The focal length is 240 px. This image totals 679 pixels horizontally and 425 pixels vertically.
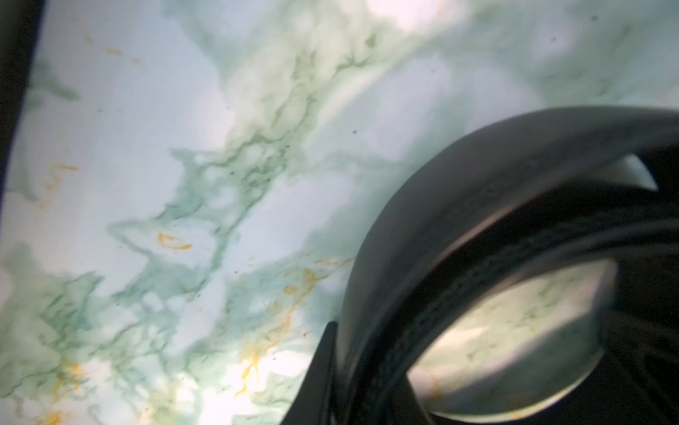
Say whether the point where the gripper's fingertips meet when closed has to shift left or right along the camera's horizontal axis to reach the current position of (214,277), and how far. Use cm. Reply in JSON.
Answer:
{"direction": "left", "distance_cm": 5.2}

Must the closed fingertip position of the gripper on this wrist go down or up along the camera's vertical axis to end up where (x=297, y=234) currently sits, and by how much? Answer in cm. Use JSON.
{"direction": "up", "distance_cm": 3.9}

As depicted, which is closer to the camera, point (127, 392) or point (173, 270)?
point (173, 270)

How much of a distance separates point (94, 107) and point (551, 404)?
206 millimetres

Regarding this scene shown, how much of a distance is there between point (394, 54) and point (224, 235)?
0.255 feet

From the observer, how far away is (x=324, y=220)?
8.2 cm

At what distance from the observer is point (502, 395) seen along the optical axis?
108 millimetres

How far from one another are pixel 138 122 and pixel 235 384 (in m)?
0.107

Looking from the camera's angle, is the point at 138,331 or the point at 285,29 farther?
the point at 138,331

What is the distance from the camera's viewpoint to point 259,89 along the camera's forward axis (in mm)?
69

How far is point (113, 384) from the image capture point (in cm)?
10.8

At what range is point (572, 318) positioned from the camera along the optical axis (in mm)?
95

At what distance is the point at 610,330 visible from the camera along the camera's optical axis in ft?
0.305

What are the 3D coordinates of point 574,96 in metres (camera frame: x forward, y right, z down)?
(0.070, 0.065, -0.028)

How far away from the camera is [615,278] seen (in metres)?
0.089

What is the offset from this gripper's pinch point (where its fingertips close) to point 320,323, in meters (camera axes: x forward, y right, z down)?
(0.001, -0.012, -0.004)

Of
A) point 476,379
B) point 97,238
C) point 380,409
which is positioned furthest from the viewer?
point 476,379

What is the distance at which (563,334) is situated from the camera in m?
0.097

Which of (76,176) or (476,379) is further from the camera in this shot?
(476,379)

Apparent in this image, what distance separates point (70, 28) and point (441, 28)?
3.98 inches

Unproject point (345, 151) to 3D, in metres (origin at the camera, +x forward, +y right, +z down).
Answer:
(0.075, -0.002, -0.014)

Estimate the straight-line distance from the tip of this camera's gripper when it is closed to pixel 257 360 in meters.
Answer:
0.043

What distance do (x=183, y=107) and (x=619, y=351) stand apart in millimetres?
177

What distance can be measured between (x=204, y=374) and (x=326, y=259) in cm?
7.9

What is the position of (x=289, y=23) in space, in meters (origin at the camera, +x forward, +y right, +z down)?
(0.064, -0.017, -0.045)

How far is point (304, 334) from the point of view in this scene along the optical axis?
0.322ft

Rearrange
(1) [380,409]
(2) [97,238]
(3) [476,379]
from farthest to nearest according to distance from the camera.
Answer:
(3) [476,379], (2) [97,238], (1) [380,409]
